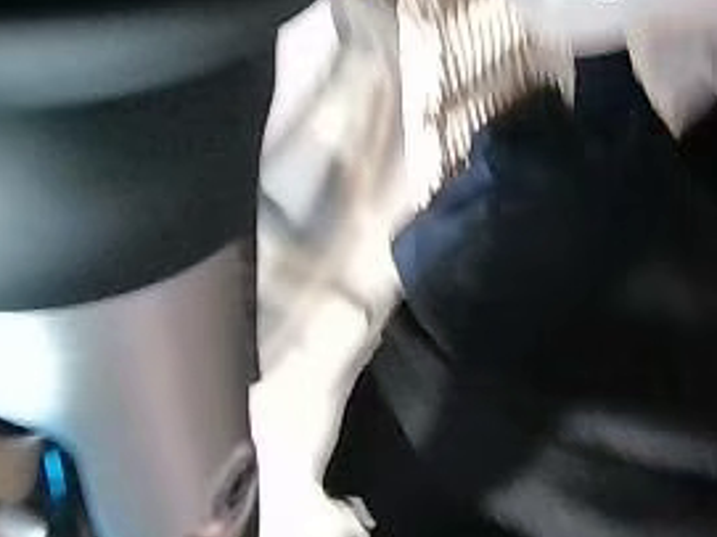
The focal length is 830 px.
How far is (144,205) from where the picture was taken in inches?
2.60

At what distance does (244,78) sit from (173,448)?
0.036 m

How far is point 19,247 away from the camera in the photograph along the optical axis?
0.066 meters

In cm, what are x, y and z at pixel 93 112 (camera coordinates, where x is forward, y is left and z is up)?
(6.0, 1.8, 1.1)

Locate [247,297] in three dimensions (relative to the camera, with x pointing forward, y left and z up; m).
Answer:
(0.082, 0.010, -0.003)

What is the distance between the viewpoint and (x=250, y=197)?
7.5 cm

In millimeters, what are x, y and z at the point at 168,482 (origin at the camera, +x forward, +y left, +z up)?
(84, 17, -19)

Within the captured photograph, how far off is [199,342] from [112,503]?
1.8cm

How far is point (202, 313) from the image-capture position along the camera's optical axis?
0.076 m

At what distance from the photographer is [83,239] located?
66 millimetres

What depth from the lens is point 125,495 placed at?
8.3 cm

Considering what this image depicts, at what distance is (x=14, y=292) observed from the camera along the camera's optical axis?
0.069m

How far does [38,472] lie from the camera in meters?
0.080

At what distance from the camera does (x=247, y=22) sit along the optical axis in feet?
0.198
